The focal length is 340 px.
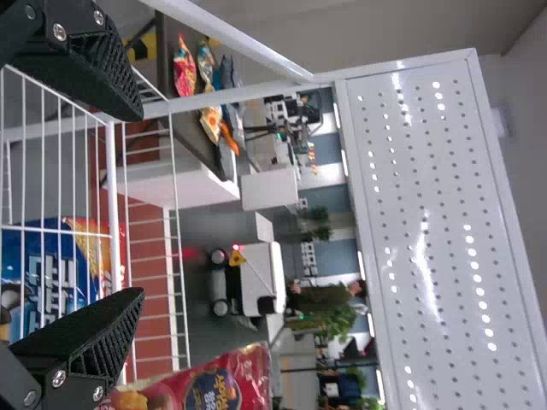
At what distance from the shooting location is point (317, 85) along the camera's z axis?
0.480 m

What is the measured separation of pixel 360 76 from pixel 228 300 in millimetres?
3332

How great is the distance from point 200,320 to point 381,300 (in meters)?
2.980

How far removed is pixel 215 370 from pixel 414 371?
23.8cm

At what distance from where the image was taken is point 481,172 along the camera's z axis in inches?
16.58

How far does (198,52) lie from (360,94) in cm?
134.2

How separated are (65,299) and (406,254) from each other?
1.422ft

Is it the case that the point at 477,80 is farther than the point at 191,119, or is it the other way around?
the point at 191,119

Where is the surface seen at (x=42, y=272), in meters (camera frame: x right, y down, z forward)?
(-0.291, 0.087, 0.413)

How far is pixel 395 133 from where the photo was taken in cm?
44.5

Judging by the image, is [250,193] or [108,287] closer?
[108,287]

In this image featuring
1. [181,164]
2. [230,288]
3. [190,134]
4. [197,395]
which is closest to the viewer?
[197,395]

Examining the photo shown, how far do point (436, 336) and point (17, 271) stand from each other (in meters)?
0.517

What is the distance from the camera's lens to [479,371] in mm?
387

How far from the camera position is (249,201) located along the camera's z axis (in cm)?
544.3

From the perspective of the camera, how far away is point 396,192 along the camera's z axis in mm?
434

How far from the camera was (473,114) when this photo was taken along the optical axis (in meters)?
0.434

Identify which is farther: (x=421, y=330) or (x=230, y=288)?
(x=230, y=288)

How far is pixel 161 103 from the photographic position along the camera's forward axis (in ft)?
1.611

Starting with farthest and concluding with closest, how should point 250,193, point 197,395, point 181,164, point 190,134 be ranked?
point 250,193, point 181,164, point 190,134, point 197,395

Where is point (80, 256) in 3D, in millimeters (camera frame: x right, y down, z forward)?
(-260, 71, 443)

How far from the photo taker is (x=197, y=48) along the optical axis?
1.599 meters

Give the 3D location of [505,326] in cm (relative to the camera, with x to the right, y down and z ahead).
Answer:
(26.8, 14.6, 39.2)
